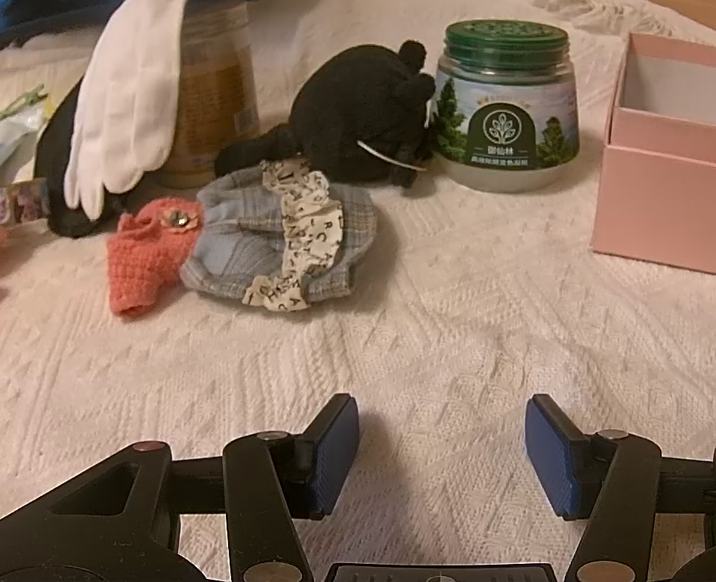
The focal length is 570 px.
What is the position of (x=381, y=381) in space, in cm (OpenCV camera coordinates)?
(0.7, 3.0, 18.5)

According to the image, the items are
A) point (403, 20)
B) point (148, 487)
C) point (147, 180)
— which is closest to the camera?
point (148, 487)

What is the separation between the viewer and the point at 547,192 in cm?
28.0

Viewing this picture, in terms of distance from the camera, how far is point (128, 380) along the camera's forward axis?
0.639 ft

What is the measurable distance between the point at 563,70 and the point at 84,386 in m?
0.257

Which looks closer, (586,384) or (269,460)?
(269,460)

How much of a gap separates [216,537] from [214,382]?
2.43 inches

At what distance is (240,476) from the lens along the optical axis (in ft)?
0.291

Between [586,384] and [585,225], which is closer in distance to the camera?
[586,384]

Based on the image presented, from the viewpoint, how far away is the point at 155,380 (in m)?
0.193

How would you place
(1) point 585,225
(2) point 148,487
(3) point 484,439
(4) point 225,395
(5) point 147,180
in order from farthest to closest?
(5) point 147,180 → (1) point 585,225 → (4) point 225,395 → (3) point 484,439 → (2) point 148,487

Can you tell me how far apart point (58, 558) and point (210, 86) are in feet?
0.912

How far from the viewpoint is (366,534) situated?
140 mm

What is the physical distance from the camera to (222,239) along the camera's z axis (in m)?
0.234

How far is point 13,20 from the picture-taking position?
1.976 ft

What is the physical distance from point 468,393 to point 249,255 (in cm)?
10.4

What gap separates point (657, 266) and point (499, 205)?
0.086 m

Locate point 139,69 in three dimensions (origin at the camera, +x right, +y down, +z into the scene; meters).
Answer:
(-0.115, -0.110, 0.259)

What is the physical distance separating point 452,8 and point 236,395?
0.360m

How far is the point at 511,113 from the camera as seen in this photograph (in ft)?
0.835

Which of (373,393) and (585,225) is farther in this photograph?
(585,225)

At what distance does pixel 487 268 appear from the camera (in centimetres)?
23.1

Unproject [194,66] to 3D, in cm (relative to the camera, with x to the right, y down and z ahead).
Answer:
(-9.2, -12.0, 28.2)
